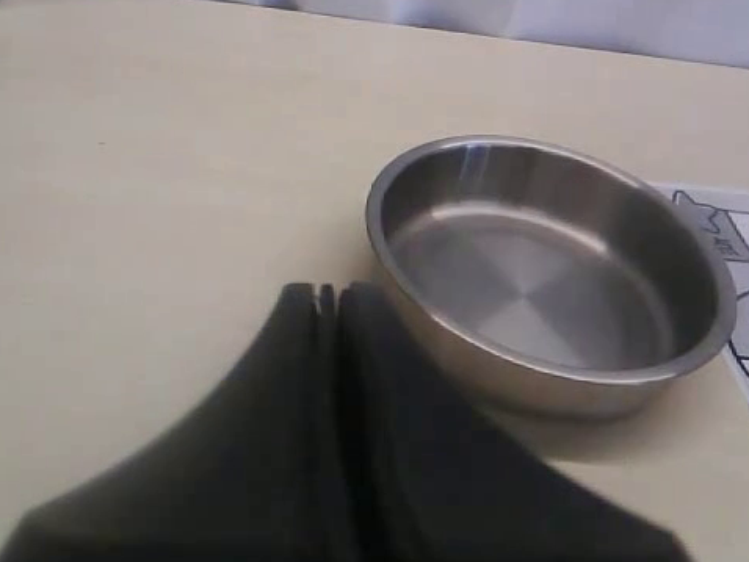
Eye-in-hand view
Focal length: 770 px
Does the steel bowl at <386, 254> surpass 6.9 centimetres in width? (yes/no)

yes

